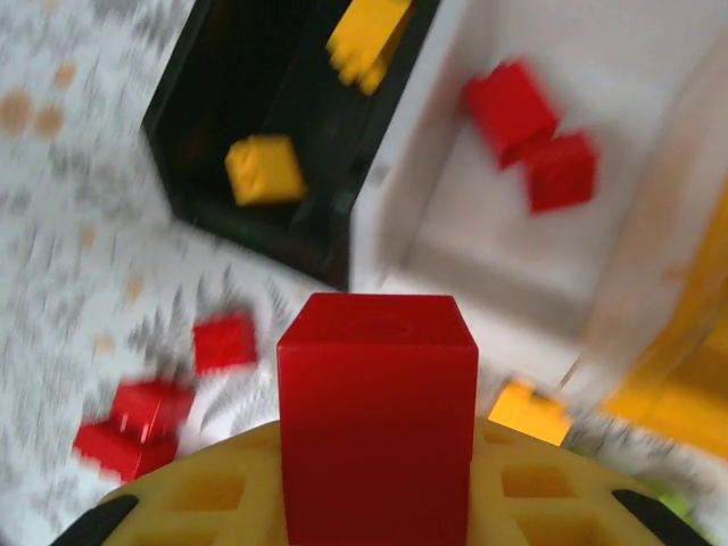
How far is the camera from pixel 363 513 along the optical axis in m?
0.070

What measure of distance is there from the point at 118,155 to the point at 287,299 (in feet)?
0.569

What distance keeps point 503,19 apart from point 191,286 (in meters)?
0.239

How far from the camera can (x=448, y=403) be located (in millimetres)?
66

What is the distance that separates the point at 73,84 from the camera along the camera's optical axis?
340 mm

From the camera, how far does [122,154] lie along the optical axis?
1.045ft

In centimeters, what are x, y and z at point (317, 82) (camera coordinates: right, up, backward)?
(-3.1, 12.0, -28.0)

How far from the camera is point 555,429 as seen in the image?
0.637 feet

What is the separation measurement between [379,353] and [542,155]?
0.184 metres

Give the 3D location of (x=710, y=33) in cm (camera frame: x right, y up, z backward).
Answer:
(14.4, 10.1, -18.5)

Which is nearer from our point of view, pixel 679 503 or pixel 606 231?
pixel 679 503

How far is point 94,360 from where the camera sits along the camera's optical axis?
0.988ft

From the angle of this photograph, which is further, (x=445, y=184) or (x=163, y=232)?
(x=163, y=232)

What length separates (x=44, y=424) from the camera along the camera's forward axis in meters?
0.305

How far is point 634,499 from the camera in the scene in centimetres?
6.0

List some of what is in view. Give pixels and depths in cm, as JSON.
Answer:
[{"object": "red brick", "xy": [375, 411], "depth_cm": 6.6}]

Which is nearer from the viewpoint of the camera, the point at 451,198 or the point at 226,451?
the point at 226,451

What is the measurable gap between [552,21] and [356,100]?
114 mm
